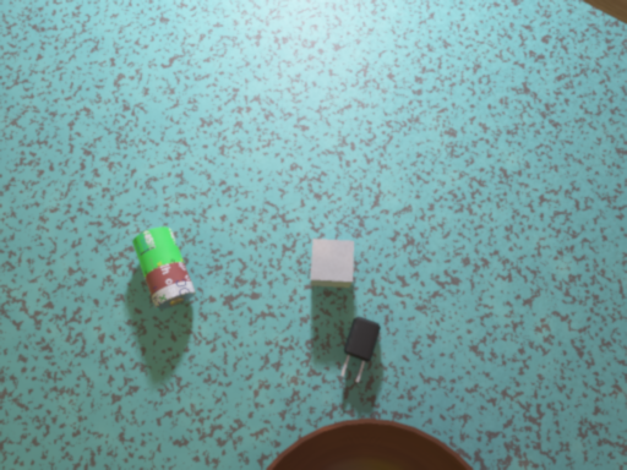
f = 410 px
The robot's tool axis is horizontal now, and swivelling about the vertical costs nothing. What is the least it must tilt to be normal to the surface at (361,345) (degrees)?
90 deg
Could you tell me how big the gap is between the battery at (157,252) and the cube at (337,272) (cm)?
9.6 cm
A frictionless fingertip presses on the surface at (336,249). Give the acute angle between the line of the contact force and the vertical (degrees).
0 deg
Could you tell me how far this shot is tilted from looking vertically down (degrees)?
15 deg
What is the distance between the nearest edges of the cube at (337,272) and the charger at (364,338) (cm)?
2.6 cm
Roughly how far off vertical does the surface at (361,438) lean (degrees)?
40 deg
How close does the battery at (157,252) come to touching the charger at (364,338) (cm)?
13.1 cm
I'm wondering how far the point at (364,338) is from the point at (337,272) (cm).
5.6 cm
